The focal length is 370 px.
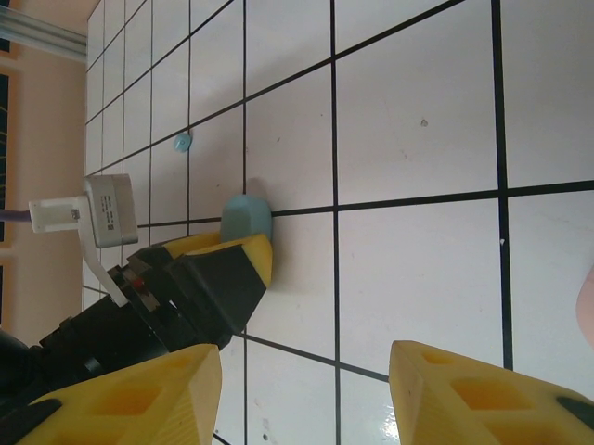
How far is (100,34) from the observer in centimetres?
62.4

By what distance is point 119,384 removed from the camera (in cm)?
6.9

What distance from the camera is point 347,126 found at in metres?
0.233

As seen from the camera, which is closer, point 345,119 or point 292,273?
point 345,119

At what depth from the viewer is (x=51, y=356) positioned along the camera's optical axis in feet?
0.676

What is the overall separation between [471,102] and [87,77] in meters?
0.732

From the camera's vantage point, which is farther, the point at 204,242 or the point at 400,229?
the point at 204,242

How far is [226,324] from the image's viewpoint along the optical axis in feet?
0.746

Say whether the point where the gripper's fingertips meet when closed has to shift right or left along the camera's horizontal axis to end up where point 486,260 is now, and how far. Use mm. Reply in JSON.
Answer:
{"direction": "right", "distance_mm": 87}

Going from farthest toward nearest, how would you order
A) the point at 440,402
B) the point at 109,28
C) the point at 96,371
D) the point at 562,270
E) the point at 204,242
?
the point at 109,28, the point at 204,242, the point at 96,371, the point at 562,270, the point at 440,402

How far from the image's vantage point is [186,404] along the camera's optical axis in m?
0.068

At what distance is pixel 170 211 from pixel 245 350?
0.191 meters

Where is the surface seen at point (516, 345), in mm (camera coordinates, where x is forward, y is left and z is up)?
(161, -97, -53)

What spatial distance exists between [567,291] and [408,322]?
0.076 metres

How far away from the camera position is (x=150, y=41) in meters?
0.467

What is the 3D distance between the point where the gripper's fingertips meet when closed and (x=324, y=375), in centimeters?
16.3

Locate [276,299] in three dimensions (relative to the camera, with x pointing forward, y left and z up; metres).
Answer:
(0.279, 0.016, -0.056)

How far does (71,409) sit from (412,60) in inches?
8.34

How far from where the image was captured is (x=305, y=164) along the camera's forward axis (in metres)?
0.259

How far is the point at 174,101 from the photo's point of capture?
414 millimetres

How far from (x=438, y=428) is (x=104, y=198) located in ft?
0.660

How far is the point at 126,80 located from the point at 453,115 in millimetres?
500

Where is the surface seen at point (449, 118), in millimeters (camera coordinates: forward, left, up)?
(185, -78, 55)

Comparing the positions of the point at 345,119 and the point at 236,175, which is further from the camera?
the point at 236,175

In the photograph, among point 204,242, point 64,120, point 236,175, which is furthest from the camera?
point 64,120

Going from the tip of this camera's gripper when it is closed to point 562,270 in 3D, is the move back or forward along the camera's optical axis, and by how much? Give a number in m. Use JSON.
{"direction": "forward", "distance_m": 0.056}

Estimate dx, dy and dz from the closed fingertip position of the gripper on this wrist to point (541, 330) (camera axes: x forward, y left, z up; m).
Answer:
(0.062, -0.102, -0.010)
